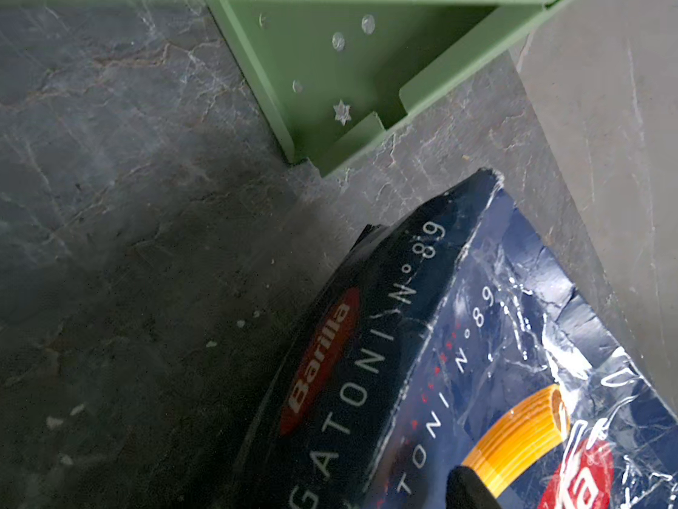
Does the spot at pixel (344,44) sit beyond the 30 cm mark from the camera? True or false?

False.

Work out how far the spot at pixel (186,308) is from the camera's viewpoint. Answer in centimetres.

14.2 cm.

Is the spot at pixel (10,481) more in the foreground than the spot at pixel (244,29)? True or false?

True.

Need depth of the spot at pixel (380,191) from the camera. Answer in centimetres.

22.9 cm.

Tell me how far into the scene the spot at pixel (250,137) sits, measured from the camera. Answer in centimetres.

18.0 cm.

